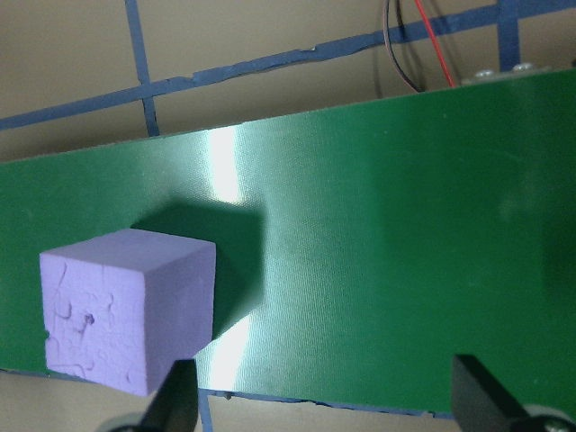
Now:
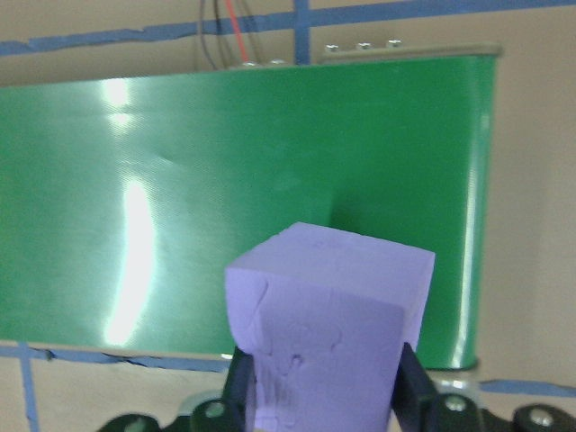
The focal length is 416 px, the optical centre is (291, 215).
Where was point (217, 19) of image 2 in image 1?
[400, 25]
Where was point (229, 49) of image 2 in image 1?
[418, 58]
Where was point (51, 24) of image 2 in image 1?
[216, 56]
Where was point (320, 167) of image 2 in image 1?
out of view
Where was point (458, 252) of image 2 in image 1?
out of view
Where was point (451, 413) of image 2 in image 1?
on the gripper
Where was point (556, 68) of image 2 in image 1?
out of view
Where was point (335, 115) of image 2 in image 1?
out of view
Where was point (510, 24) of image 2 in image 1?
out of view
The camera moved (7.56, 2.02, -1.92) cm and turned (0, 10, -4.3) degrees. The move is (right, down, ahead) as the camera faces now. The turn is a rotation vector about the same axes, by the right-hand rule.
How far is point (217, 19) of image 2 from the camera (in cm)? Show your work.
Same point in image 1: (400, 25)
Lens distortion: small
Corrected for the turn = (400, 25) rotated by (0, -10, 4.3) degrees = (338, 37)
Disparity in x = 338 − 217 = 121 px
Pixels from centre = 338 − 291 = 47 px
Depth = (focal length × move right − pixels from centre × move ahead) / disparity = (416 × 7.56 − 47 × (-1.92)) / 121 = (3144.96 − (-90.24)) / 121 = 3235.2 / 121 = 26.7 cm
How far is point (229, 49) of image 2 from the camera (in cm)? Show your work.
Same point in image 1: (418, 58)
Lens distortion: small
Corrected for the turn = (418, 58) rotated by (0, -10, 4.3) degrees = (353, 71)
Disparity in x = 353 − 229 = 124 px
Pixels from centre = 353 − 291 = 62 px
Depth = (focal length × move right − pixels from centre × move ahead) / disparity = (416 × 7.56 − 62 × (-1.92)) / 124 = (3144.96 − (-119.04)) / 124 = 3264 / 124 = 26.3 cm
